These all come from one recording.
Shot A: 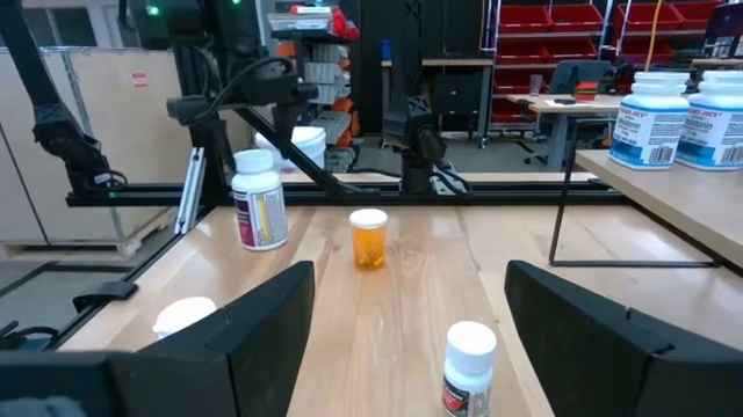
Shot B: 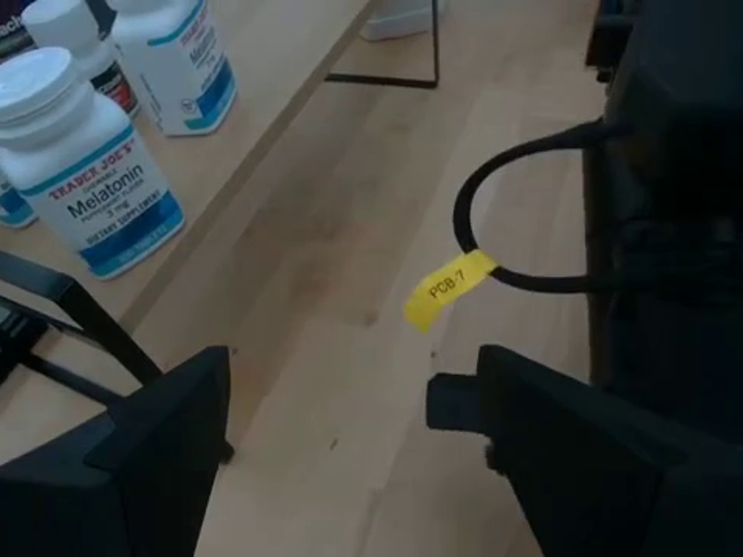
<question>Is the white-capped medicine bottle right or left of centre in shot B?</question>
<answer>left</answer>
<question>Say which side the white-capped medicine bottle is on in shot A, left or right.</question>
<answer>left</answer>
